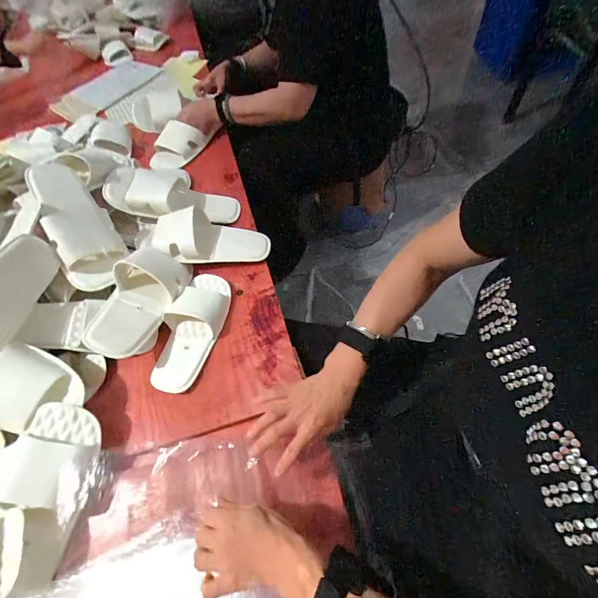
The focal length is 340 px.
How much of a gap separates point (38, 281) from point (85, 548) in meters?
0.43

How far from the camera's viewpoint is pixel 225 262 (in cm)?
65.6

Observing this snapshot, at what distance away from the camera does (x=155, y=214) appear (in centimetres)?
67.5

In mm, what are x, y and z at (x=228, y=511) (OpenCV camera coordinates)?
(-78, 235, 372)

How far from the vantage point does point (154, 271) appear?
0.62m

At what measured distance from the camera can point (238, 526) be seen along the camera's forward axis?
35.6cm

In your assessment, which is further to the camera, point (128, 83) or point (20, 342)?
point (128, 83)

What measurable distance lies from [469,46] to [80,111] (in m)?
1.12

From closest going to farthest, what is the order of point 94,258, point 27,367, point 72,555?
point 72,555 < point 27,367 < point 94,258

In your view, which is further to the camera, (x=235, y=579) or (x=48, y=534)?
(x=48, y=534)

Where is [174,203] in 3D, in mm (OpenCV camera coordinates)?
(-245, -189, 664)

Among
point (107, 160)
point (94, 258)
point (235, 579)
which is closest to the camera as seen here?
point (235, 579)

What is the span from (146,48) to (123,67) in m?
0.09

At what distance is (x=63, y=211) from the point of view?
0.59 m

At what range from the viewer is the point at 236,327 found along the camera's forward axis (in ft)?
1.97

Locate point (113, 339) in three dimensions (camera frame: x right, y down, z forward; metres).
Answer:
(-0.288, 0.063, 0.523)

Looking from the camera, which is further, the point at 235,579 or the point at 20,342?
the point at 20,342

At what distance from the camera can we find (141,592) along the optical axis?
0.40 m

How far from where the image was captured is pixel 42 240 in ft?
1.80

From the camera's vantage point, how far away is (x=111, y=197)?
649 mm

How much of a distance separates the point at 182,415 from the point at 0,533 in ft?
0.79

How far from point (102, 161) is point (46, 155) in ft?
0.31

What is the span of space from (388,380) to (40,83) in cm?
133.9
